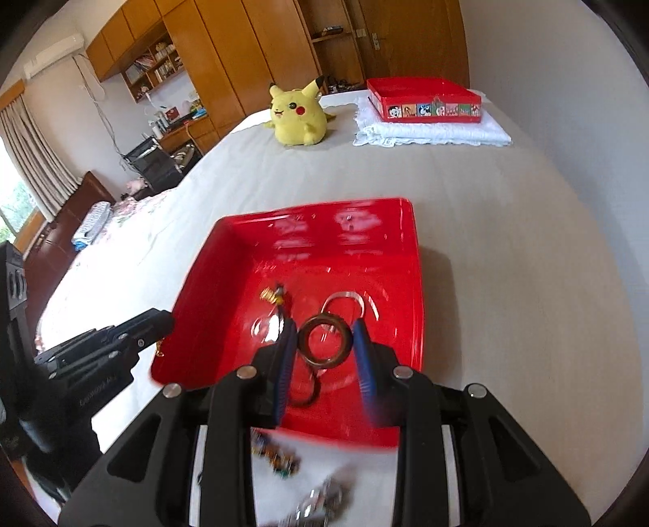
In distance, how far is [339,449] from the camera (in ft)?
0.577

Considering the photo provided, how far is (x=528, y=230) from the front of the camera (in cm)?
25.5

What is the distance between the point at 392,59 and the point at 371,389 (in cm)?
260.2

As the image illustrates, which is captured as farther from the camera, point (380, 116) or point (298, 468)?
point (380, 116)

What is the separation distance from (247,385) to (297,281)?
231 millimetres

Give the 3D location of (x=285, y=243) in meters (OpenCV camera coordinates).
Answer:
(-0.054, -0.031, 0.330)

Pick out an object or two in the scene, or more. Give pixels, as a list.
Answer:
- watch (324,503)
- brown ring (324,341)
- red tray (410,243)

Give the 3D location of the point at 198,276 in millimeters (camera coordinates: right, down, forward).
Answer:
(-156, 13, 277)

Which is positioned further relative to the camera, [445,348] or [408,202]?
[408,202]

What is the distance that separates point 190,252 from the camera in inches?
15.77

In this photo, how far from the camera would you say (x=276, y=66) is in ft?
4.749

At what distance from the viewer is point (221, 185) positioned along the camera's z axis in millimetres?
524

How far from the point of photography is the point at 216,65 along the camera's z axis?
1409 millimetres

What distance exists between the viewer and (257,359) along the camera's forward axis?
3.62 inches

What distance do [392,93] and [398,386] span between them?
743 millimetres

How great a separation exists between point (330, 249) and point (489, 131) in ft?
1.445

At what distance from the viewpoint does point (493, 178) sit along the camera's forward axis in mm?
331

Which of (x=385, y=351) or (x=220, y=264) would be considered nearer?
(x=385, y=351)
